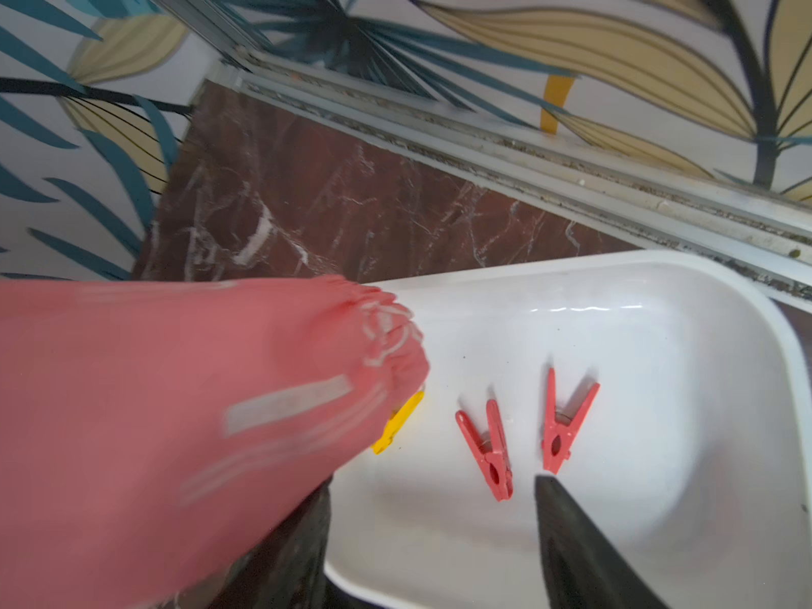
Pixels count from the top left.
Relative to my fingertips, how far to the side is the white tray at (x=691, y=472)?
13.7 cm to the right
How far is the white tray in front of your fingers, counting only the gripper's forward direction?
6.2 cm
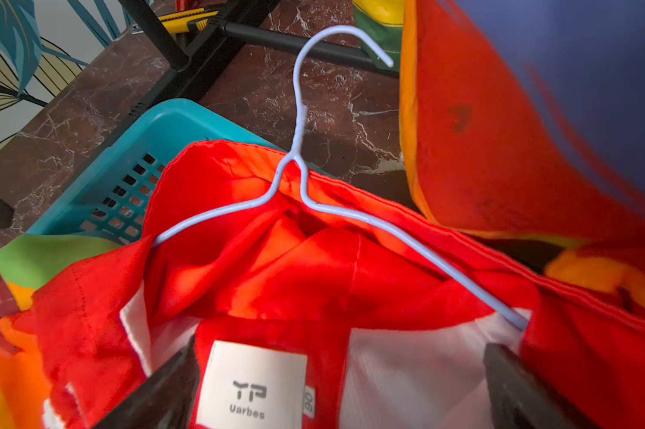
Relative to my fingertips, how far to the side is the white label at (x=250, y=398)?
3.8 cm to the left
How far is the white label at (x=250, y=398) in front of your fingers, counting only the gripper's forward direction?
0.9 cm
